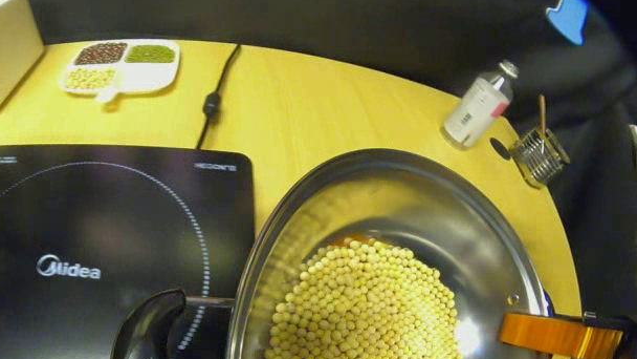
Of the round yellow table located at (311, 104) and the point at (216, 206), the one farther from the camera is the round yellow table located at (311, 104).
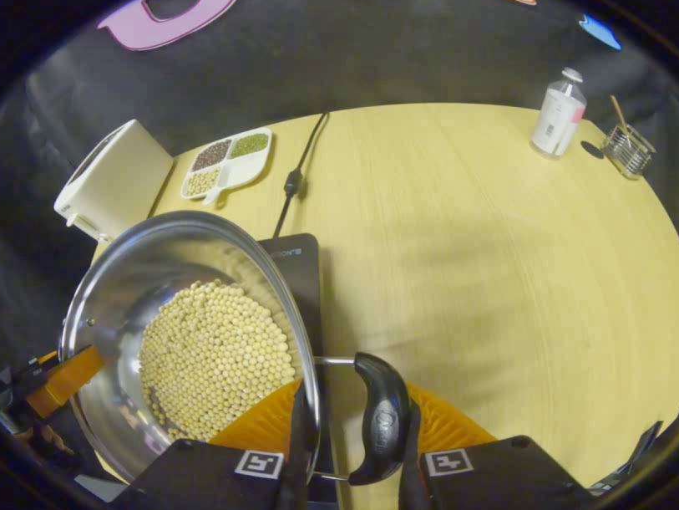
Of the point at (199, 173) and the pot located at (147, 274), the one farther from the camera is the point at (199, 173).
